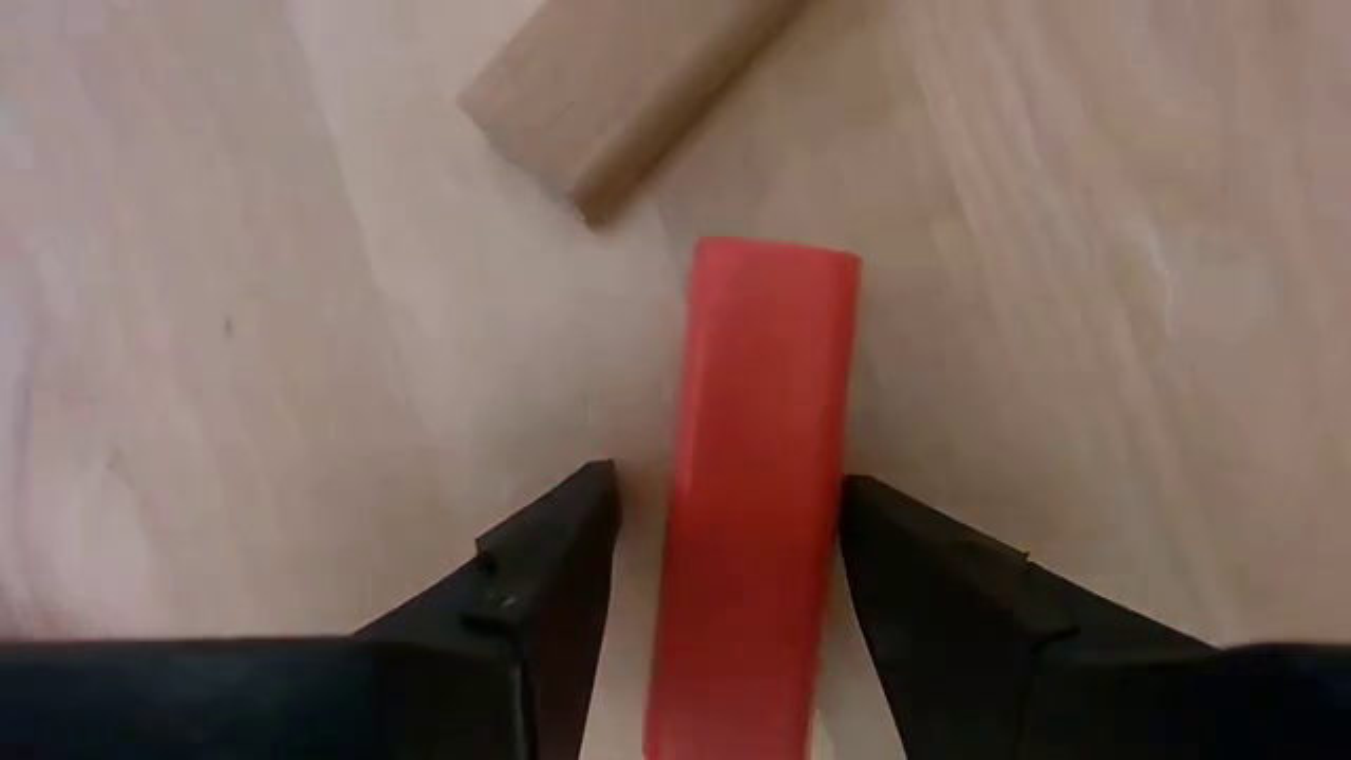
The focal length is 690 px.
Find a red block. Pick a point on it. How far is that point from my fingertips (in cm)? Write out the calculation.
Where the fingertips would meet: at (744, 506), depth ≈ 11.0 cm
Red block: at (771, 288), depth ≈ 9.0 cm
Ahead = object depth − fingertip depth = 9.0 − 11.0 = -2.0 cm
Right of the fingertips ≈ 0.2 cm
Down from the fingertips ≈ -3.2 cm
Straight-line distance = √(ahead² + right² + down²) = √((-2.0)² + 0.2² + (-3.2)²) = 3.8 cm
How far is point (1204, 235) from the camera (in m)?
0.108
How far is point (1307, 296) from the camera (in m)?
0.108
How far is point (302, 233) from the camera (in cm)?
10.5
